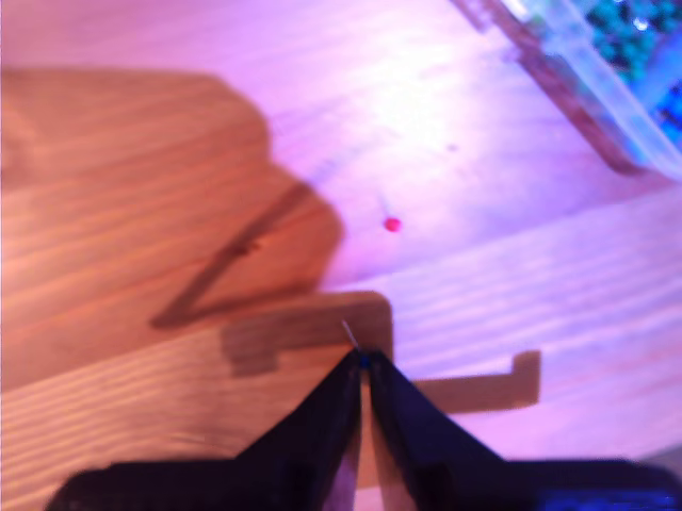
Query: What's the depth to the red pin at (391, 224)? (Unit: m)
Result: 0.122 m
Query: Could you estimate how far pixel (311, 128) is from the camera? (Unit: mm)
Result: 115 mm
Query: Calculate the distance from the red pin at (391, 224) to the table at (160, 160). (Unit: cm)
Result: 5.7 cm
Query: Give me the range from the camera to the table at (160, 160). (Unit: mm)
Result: 113 mm
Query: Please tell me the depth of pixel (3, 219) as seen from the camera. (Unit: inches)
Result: 4.4 in
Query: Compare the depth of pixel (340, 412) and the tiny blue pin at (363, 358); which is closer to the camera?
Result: pixel (340, 412)
